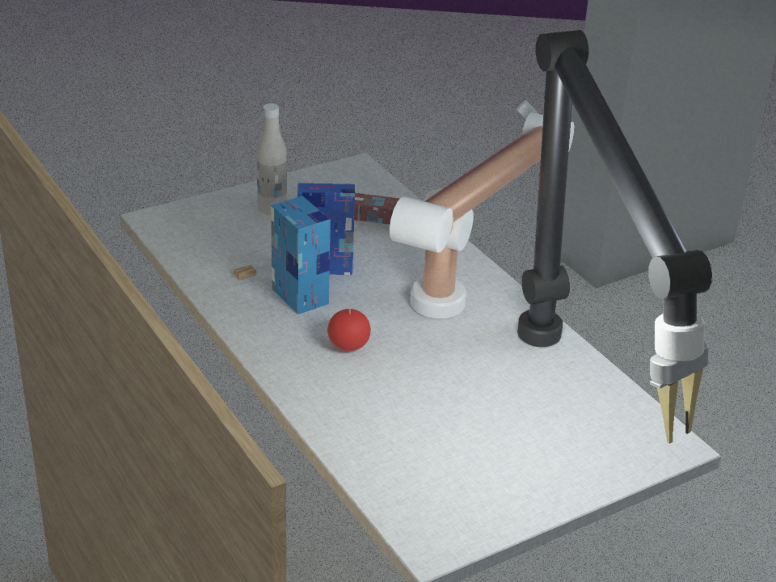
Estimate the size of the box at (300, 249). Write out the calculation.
Actual size ≈ 21.3 cm
Edge pixels: (300, 196), (300, 313)
Apparent size = 313 - 196 = 117 px
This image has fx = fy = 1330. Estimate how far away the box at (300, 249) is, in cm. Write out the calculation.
Depth = focal length × actual size / apparent size = 1330 × 21.3 / 117 = 242.1 cm
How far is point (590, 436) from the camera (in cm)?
219.2
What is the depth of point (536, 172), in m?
4.751
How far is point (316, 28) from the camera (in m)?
5.712
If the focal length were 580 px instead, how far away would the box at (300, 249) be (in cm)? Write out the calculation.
Depth = focal length × actual size / apparent size = 580 × 21.3 / 117 = 105.6 cm
